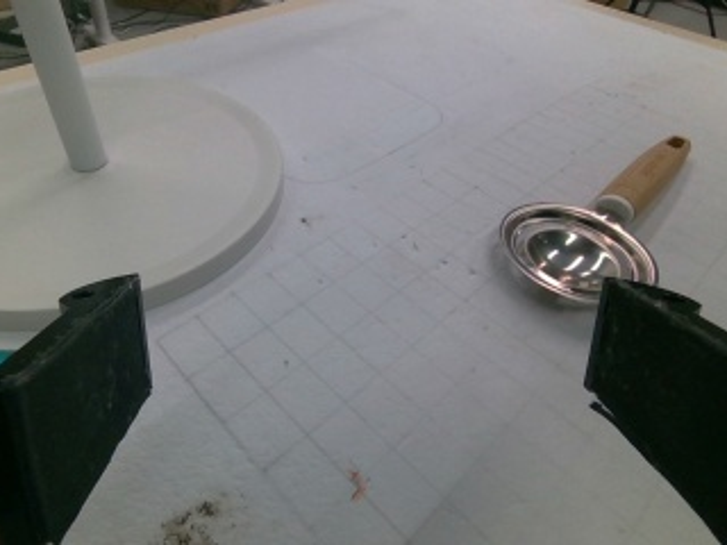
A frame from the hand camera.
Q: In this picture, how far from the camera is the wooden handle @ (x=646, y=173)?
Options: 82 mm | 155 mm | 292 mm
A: 292 mm
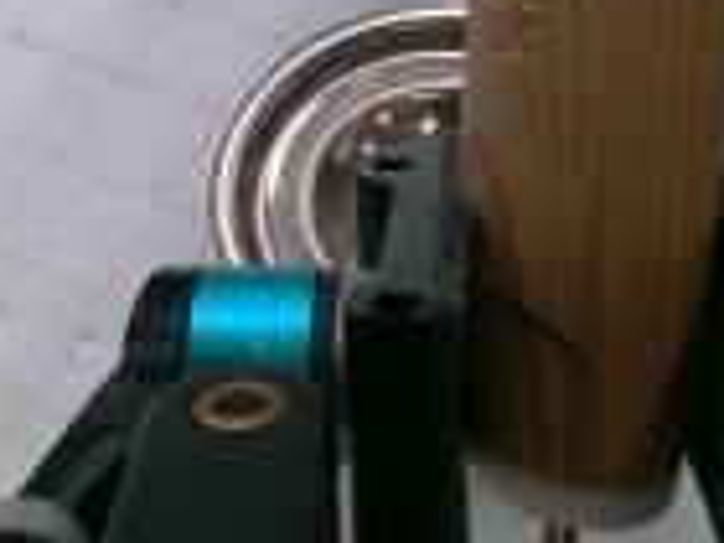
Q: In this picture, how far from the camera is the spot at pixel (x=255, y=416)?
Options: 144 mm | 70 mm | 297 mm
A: 70 mm
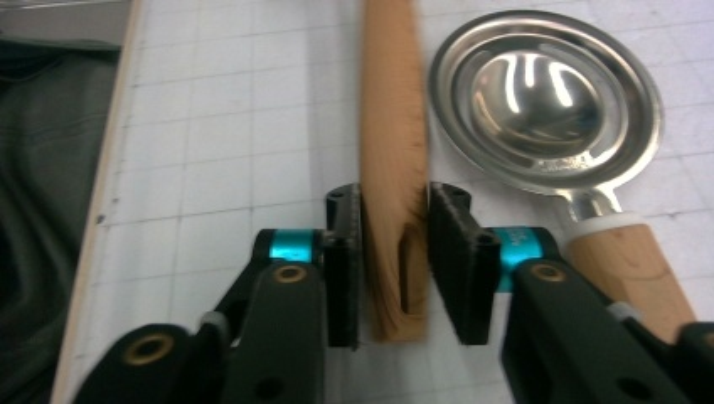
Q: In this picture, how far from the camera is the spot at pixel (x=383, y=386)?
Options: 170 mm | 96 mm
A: 96 mm
